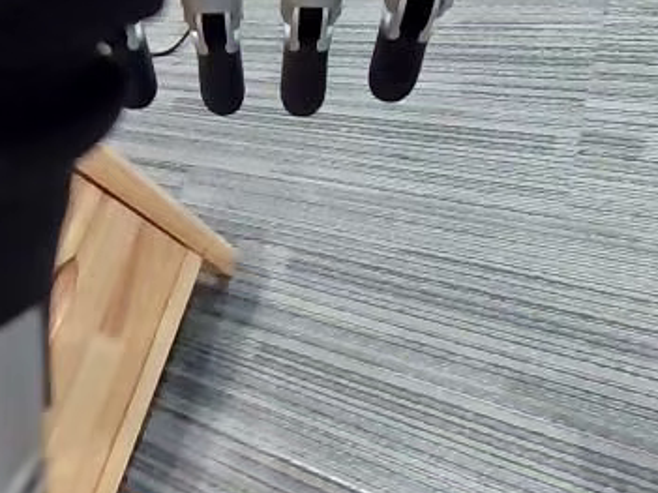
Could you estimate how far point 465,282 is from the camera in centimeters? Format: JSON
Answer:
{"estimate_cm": 63.2}
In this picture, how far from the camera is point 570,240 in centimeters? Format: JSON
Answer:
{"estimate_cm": 61.6}
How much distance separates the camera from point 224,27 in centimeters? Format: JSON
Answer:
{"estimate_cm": 15.3}
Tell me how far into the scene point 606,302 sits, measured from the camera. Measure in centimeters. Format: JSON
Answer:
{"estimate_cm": 58.5}
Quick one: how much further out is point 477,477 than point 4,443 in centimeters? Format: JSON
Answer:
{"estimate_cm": 49.3}
